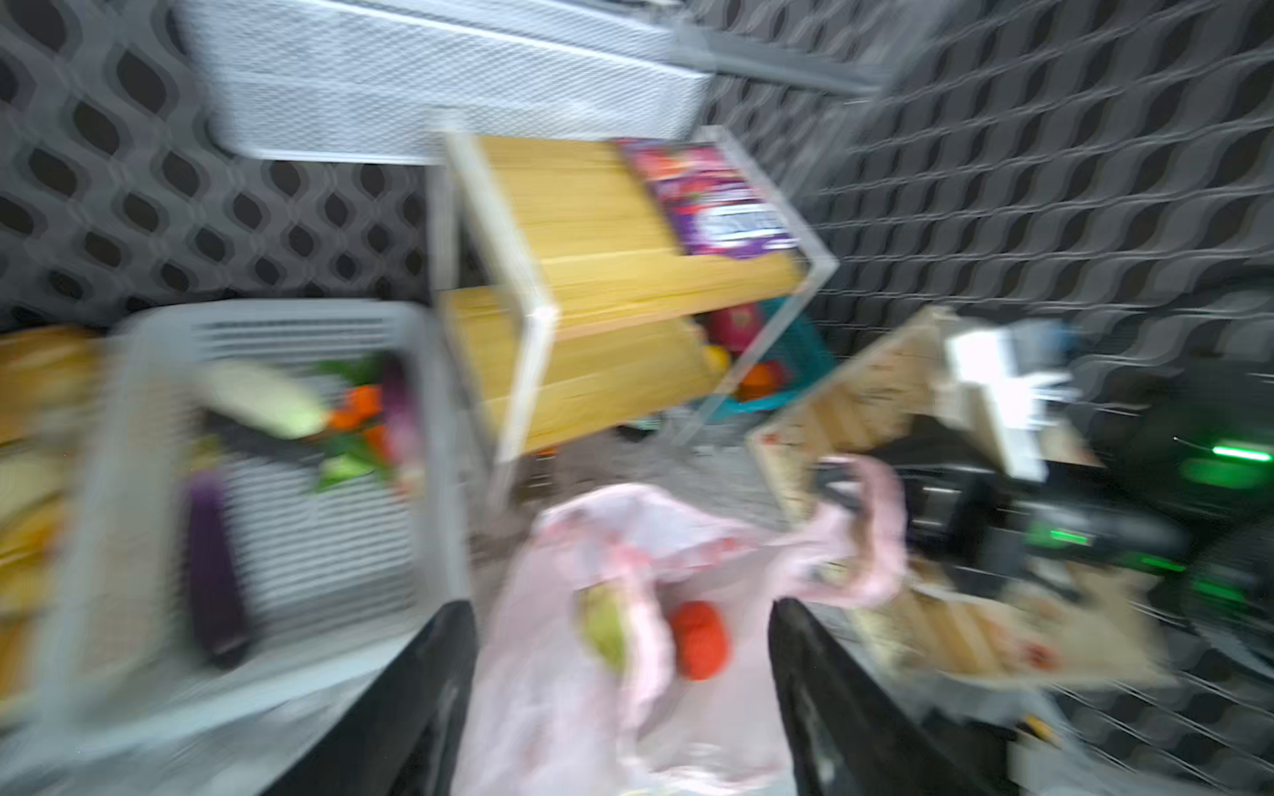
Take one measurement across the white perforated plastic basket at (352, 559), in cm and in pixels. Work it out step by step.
Real span: about 35.4 cm
Edges: (216, 302), (247, 714)
Apparent span = sqrt((247 - 216)^2 + (714 - 302)^2) = 413 px
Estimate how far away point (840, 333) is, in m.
0.850
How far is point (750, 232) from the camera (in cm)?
39.0
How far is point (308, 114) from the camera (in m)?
0.316
